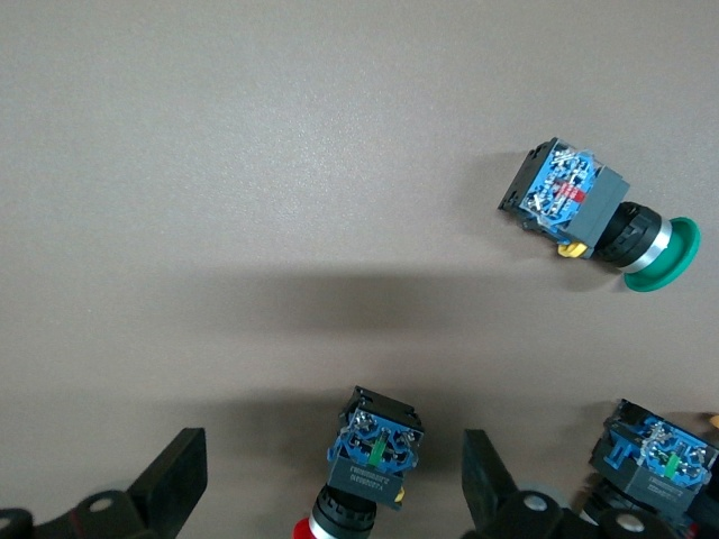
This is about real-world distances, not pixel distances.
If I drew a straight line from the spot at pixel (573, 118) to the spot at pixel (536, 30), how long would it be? 4.5cm
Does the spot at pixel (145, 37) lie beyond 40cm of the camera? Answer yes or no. No
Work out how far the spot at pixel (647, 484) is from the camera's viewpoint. 20.1cm
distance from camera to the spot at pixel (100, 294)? 20.6cm
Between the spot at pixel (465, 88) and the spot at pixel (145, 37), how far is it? 14.8cm
